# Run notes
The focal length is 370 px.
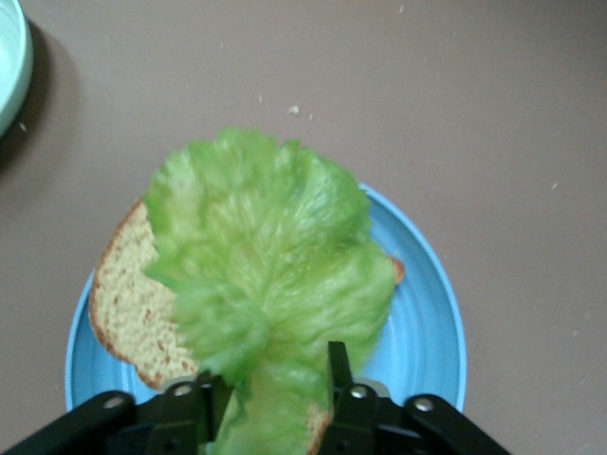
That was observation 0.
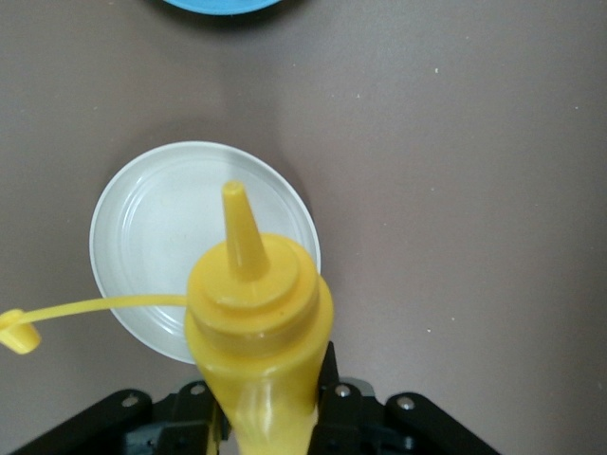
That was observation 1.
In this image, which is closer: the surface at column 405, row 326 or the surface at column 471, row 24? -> the surface at column 471, row 24
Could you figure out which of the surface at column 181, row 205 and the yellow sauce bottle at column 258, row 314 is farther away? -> the surface at column 181, row 205
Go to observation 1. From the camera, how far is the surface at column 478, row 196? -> 12.3 inches
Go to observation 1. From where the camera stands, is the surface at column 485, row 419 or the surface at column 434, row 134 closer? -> the surface at column 434, row 134
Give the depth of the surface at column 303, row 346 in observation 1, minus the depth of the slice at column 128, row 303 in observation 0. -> -2.7 inches
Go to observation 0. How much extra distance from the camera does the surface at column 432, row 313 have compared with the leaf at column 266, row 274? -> 1.2 inches
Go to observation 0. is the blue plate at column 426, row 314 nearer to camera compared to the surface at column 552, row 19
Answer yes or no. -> yes
